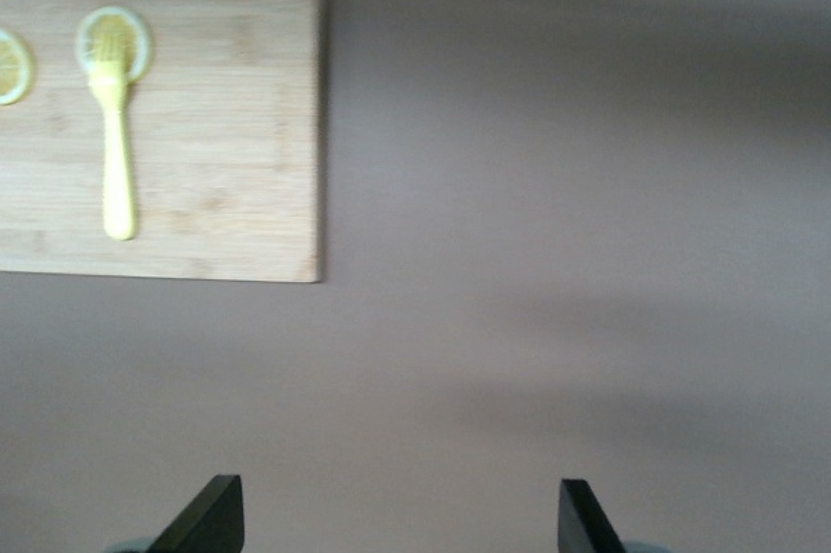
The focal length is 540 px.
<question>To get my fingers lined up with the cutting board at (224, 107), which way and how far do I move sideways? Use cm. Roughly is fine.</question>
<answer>Approximately 16cm to the left.</answer>
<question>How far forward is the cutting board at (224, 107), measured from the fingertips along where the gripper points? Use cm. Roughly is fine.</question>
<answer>28cm more.</answer>
